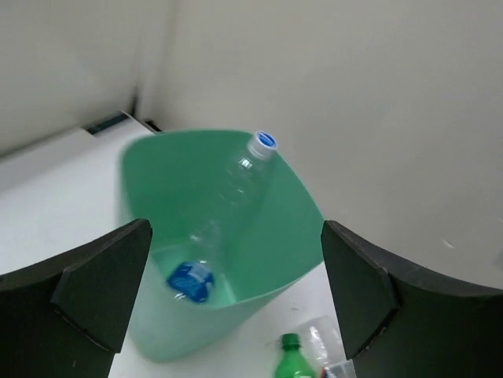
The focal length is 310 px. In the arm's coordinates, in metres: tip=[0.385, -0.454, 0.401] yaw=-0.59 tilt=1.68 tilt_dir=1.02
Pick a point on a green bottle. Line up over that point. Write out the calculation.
Green bottle: at (291, 360)
Where the gripper would land: below the picture
Offset right in the picture ~ 0.211 m
Offset up in the picture ~ 0.061 m
Picture right, in the arm's axes = (cos(yaw), sin(yaw)) = (cos(-0.59), sin(-0.59)) = (0.831, -0.556)
Picture up, in the arm's axes = (-sin(yaw), cos(yaw)) = (0.556, 0.831)
Move = offset right * picture right + offset up * picture up = 0.211 * (0.831, -0.556) + 0.061 * (0.556, 0.831) = (0.209, -0.067) m
Goal = tip + move = (0.385, -0.454) + (0.209, -0.067) = (0.594, -0.521) m
Distance to move = sqrt(0.209**2 + (-0.067)**2) = 0.219 m
Lined up before moving (within 0.02 m)? 0.219 >= 0.02, so no
